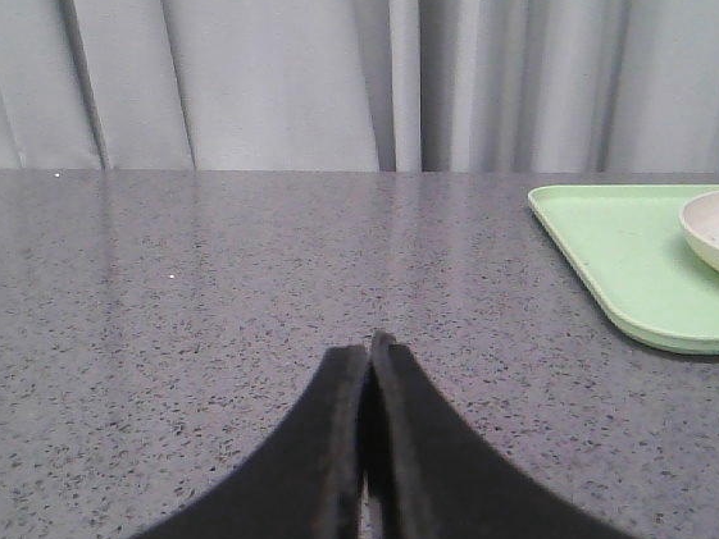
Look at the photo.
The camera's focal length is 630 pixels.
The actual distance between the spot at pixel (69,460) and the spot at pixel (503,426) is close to 7 in.
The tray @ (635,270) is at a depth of 16 in.
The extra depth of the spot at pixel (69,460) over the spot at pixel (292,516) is 7 in.
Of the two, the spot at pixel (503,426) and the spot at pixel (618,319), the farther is the spot at pixel (618,319).
